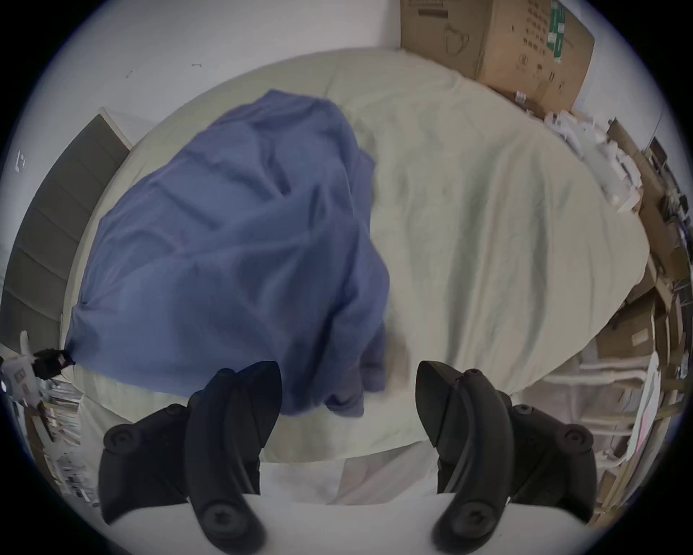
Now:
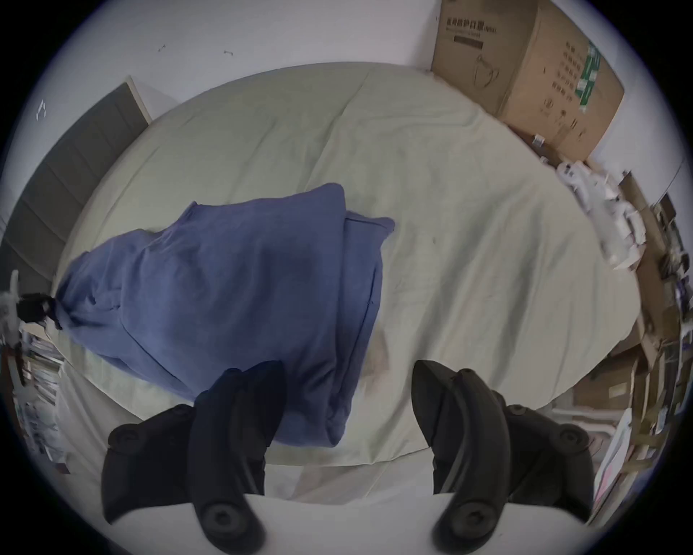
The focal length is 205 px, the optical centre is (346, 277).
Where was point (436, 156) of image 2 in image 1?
[427, 118]
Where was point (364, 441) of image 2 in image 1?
[415, 411]
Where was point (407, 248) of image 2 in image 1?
[420, 200]
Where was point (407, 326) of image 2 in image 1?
[438, 275]
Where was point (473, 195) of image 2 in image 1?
[471, 147]
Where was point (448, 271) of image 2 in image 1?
[465, 217]
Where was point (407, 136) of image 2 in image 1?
[393, 104]
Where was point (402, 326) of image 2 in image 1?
[433, 276]
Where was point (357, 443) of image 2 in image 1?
[408, 415]
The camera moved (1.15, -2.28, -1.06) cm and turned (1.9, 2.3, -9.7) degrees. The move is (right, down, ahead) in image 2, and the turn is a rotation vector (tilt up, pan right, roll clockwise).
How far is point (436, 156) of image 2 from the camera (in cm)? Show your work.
Match in image 1: (427, 118)
Lens distortion: too large to triangulate
Estimated depth ≈ 22.8 cm
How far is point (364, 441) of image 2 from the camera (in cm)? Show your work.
Match in image 1: (415, 411)
Lens distortion: too large to triangulate
Estimated depth ≈ 11.6 cm
